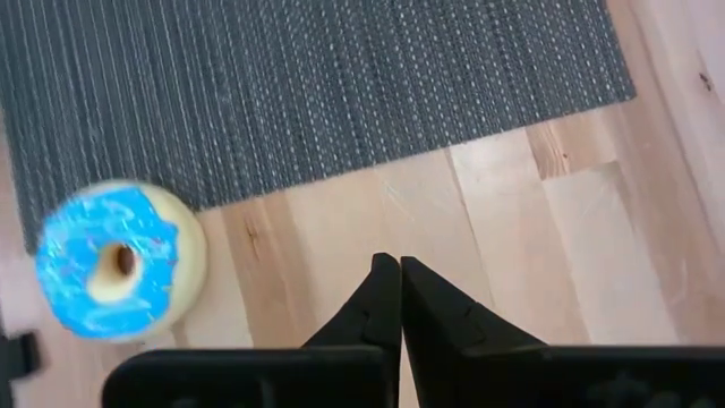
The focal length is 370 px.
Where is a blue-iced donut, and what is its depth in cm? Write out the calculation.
Pixel: (114, 305)
Endpoints: (121, 181), (121, 340)
Size in the image = 340 - 181 = 159 px
Physical size ≈ 7.6 cm
Depth = focal length * physical size / size in the image = 370 * 7.6 / 159 = 17.7 cm
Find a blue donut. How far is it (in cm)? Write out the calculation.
Pixel: (109, 217)
Endpoints: (103, 339), (109, 189)
Size in the image = sqrt((109 - 103)^2 + (339 - 189)^2) = 150 px
Physical size ≈ 7.1 cm
Depth = focal length * physical size / size in the image = 370 * 7.1 / 150 = 17.5 cm
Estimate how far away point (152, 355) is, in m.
0.036
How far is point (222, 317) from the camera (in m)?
0.199
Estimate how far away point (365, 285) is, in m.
0.086
